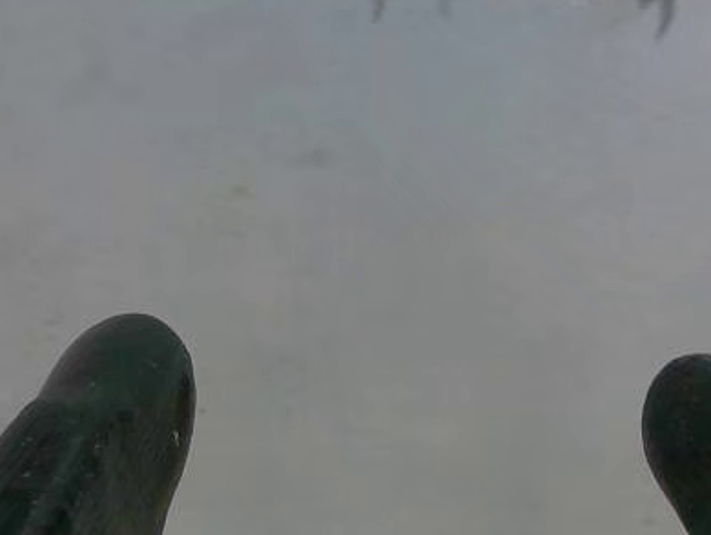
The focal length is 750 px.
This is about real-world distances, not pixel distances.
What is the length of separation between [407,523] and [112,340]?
0.805m

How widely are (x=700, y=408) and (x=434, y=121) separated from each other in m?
0.554

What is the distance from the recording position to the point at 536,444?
80.0cm

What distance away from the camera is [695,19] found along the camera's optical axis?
23.95 inches

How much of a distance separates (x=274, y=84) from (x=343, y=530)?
0.507m

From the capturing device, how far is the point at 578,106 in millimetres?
631

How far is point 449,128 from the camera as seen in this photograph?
0.630 m

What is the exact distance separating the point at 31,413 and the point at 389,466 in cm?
75.4

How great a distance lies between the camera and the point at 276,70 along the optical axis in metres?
0.597

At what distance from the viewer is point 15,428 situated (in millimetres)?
73

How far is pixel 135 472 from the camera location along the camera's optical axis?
0.078m

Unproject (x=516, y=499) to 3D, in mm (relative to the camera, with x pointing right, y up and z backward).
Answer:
(187, -269, -834)

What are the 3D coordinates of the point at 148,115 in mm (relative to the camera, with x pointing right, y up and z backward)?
(-164, 119, -605)

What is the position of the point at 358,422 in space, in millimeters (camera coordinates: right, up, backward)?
(3, -164, -769)

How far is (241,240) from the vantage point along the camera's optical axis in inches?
25.99

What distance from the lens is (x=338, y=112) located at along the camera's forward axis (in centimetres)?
61.5

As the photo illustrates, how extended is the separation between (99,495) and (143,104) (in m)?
0.571
